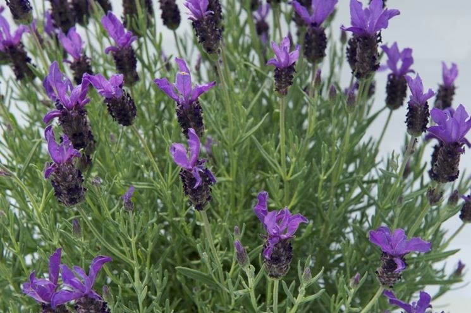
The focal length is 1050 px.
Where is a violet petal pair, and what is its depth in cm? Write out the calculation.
Location: (276, 222)
Endpoints: (260, 192), (284, 238)
Size in pixels = sqrt((284 - 260)**2 + (238 - 192)**2) = 52 px
Physical size ~ 2.1 cm
Distance from the camera = focal length * physical size / size in pixels = 1050 * 2.1 / 52 = 42.4 cm
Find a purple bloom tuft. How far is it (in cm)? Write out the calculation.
Location: (79, 282)
Endpoints: (51, 306), (109, 257)
Size in pixels = sqrt((109 - 51)**2 + (306 - 257)**2) = 76 px
Physical size ~ 3.0 cm
Distance from the camera = focal length * physical size / size in pixels = 1050 * 3.0 / 76 = 41.4 cm
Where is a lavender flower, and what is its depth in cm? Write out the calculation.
Location: (70, 110)
Endpoints: (51, 64), (89, 160)
Size in pixels = sqrt((89 - 51)**2 + (160 - 64)**2) = 103 px
Physical size ~ 4.6 cm
Distance from the camera = focal length * physical size / size in pixels = 1050 * 4.6 / 103 = 46.9 cm
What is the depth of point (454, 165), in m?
0.47
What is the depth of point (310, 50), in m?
0.54
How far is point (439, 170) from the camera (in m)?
0.47
